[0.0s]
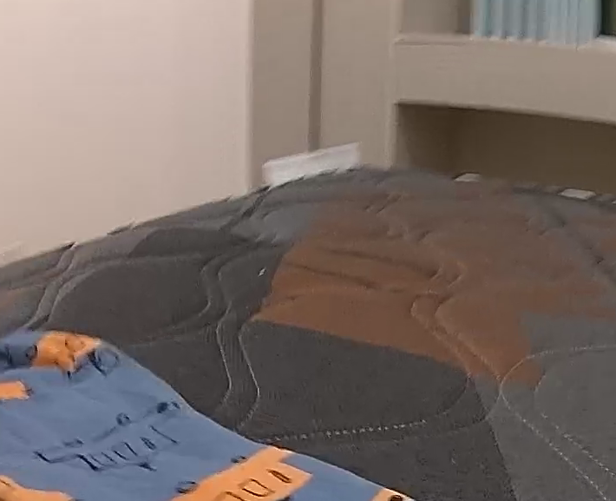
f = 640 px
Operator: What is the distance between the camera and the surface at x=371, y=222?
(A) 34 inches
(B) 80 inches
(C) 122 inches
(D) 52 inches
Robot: (A) 34 inches
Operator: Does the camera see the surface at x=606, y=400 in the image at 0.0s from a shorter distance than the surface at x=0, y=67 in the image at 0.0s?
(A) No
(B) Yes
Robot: (B) Yes
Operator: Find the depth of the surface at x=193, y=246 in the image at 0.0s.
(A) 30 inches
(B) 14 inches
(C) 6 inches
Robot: (A) 30 inches
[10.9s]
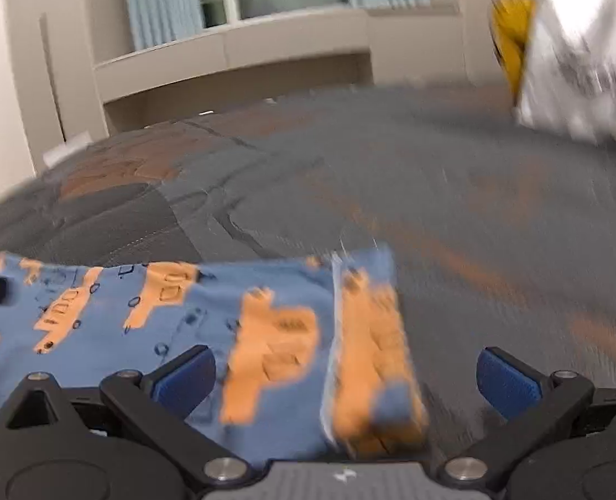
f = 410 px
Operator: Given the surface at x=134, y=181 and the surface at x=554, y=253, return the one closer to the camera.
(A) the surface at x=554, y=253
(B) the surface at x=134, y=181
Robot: (A) the surface at x=554, y=253
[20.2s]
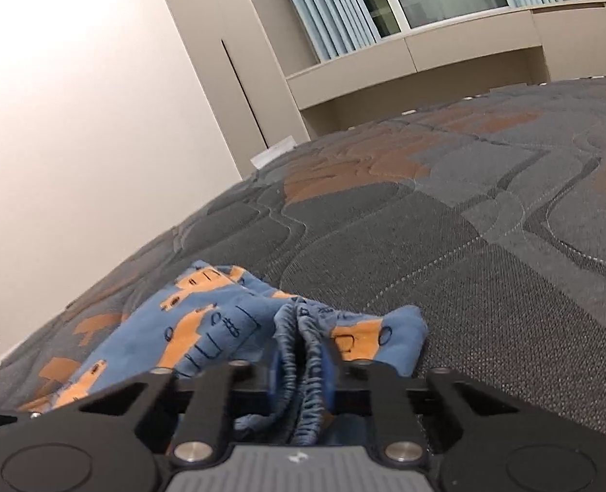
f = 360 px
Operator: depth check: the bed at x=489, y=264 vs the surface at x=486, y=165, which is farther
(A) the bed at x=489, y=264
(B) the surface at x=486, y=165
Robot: (B) the surface at x=486, y=165
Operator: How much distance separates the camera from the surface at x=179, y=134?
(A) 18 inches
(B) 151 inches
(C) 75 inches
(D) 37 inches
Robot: (C) 75 inches
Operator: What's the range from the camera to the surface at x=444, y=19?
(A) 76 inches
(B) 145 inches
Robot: (A) 76 inches
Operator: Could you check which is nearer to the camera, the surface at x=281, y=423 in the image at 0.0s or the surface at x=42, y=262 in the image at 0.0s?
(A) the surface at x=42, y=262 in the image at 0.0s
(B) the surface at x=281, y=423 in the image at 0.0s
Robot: (B) the surface at x=281, y=423 in the image at 0.0s
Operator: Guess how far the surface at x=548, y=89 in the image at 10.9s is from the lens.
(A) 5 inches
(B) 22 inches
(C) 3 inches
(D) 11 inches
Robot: (B) 22 inches
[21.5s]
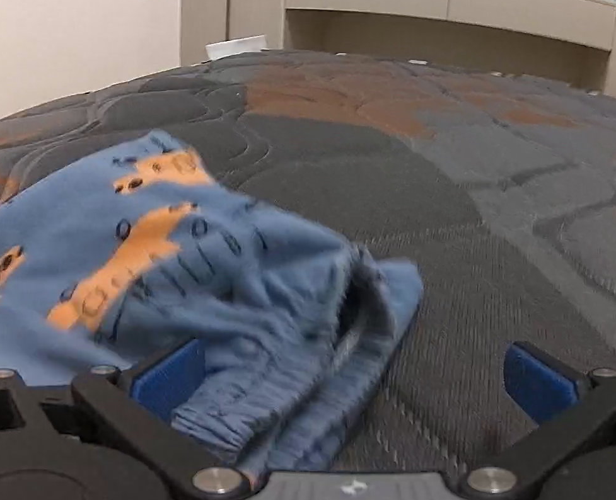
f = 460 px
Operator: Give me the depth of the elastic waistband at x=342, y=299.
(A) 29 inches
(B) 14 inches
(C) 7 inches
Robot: (C) 7 inches
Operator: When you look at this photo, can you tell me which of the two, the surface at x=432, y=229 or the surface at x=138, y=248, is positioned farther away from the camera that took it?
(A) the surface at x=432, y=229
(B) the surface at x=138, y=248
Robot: (A) the surface at x=432, y=229
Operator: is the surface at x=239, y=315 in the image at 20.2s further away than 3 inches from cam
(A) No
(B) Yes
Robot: (B) Yes
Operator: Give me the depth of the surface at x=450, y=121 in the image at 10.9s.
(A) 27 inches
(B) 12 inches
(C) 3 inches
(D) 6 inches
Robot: (A) 27 inches
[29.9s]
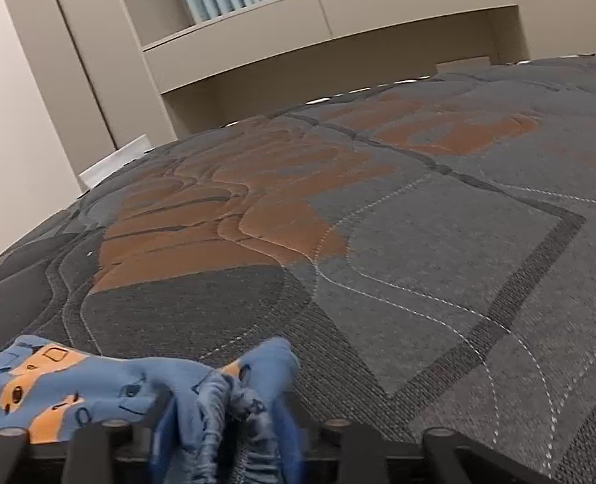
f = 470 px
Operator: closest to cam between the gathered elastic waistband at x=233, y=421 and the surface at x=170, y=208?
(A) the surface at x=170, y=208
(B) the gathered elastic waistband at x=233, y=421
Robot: (B) the gathered elastic waistband at x=233, y=421
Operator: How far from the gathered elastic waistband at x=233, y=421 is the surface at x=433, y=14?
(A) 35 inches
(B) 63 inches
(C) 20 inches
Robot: (B) 63 inches
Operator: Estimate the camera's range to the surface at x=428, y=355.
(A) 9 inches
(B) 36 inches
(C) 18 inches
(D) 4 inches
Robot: (A) 9 inches
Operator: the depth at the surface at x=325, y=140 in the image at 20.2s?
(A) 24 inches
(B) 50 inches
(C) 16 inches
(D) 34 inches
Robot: (B) 50 inches
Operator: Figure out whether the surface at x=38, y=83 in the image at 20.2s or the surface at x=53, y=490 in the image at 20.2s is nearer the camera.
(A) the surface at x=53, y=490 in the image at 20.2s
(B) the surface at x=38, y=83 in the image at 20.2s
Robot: (A) the surface at x=53, y=490 in the image at 20.2s
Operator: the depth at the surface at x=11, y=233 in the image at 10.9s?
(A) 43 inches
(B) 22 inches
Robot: (B) 22 inches
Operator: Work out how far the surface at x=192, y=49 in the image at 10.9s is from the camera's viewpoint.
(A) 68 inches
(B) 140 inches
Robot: (A) 68 inches
